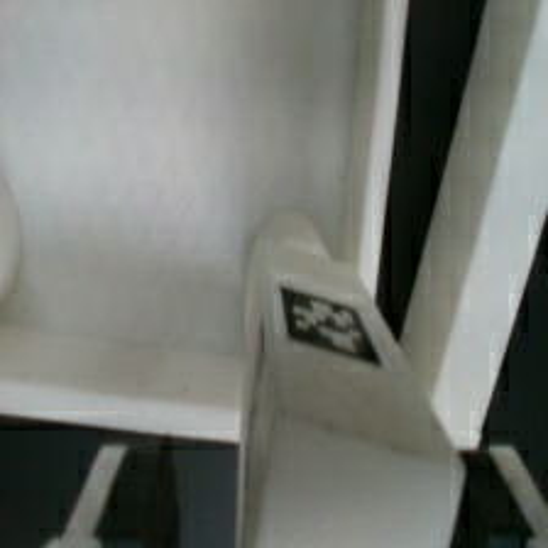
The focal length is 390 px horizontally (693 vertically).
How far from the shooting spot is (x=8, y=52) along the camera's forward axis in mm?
131

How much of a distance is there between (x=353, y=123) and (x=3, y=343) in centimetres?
13.5

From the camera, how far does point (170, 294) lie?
149 mm

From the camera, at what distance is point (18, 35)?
13.0 centimetres

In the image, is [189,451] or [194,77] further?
[189,451]

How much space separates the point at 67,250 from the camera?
0.14 meters

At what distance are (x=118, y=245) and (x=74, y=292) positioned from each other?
20mm

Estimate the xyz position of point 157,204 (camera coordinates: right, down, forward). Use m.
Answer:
(-0.044, -0.014, 0.143)

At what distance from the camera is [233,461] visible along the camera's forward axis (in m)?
0.17

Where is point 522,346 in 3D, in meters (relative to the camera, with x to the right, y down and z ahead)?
(0.105, 0.019, 0.167)

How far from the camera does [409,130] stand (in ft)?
0.48

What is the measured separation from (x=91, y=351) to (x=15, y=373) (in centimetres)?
2.4

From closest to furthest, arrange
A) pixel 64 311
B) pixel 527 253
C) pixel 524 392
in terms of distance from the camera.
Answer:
pixel 527 253, pixel 64 311, pixel 524 392

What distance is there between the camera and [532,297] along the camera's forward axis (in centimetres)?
16.3

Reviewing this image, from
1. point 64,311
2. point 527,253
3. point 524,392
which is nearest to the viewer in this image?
point 527,253

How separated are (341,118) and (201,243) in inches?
2.31

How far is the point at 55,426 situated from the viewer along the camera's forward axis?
15.7 centimetres

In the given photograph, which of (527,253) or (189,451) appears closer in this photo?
(527,253)

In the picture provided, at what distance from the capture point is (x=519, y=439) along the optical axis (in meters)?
0.17

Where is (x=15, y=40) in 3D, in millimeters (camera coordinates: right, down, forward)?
(-89, -44, 131)

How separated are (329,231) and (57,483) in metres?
0.13
